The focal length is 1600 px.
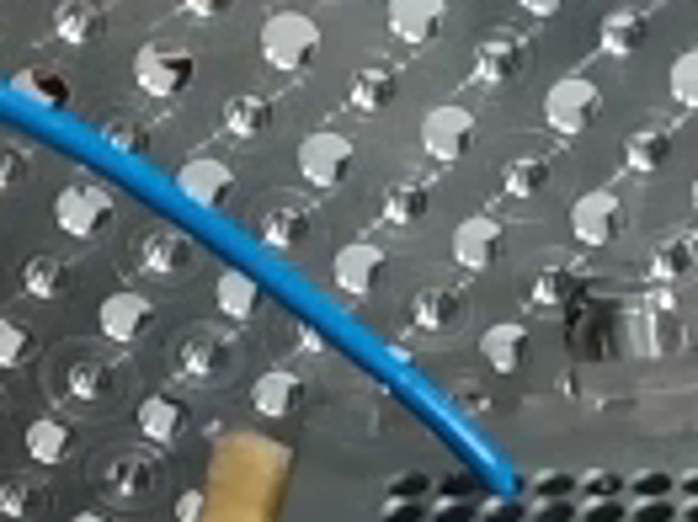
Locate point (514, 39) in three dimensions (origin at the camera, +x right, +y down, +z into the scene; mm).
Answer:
(25, -34, 243)

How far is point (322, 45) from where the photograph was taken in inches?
9.64

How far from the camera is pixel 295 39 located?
0.247 meters

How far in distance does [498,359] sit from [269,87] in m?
0.060

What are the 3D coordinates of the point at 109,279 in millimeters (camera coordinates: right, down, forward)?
(-38, 3, 266)

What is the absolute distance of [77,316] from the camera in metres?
0.270

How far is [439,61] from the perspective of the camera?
9.63 inches

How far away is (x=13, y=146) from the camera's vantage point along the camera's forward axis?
256mm

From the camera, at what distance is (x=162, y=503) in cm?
28.7

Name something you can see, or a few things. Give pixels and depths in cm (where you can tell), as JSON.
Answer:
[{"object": "small metal fitting", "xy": [631, 311], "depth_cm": 24.6}, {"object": "blue cable", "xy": [71, 141]}]

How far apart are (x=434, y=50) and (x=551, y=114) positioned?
0.021 m

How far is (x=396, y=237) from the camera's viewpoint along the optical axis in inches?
10.16

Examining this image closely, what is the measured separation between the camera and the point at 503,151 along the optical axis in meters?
0.250

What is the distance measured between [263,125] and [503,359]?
57mm

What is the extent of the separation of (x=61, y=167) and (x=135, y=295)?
2.5cm
